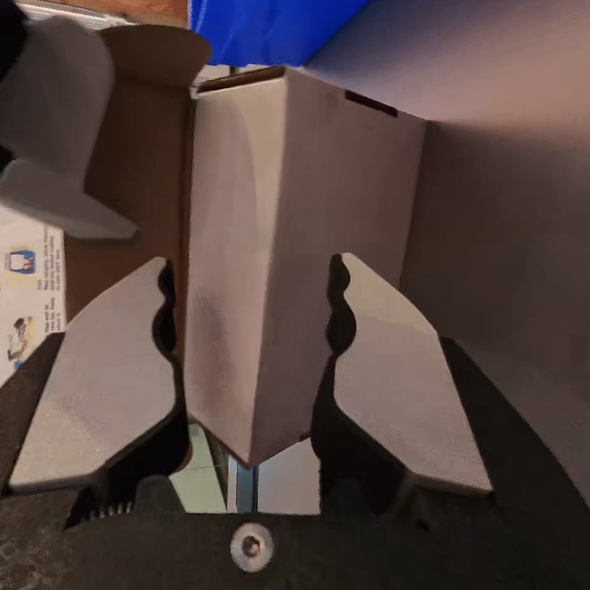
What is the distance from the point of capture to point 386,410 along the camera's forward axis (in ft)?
0.248

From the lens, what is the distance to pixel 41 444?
62 mm

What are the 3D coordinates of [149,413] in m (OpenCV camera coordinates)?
(-0.028, 0.022, 0.069)

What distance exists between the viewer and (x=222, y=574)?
47mm

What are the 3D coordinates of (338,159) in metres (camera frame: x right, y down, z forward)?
(0.016, -0.054, 0.149)

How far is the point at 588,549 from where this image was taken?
0.059 meters

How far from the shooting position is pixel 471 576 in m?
0.051

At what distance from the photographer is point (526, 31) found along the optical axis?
14.5 cm

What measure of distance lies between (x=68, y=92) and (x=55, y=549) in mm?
118

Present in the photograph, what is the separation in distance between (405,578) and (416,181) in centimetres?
18.4

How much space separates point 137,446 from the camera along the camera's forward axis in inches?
2.50

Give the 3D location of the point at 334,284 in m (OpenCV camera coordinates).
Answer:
(0.013, -0.004, 0.130)

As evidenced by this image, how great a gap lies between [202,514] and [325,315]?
123mm

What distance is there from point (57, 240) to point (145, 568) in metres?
0.414

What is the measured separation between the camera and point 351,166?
0.514 ft

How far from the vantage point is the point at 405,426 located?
7.3cm
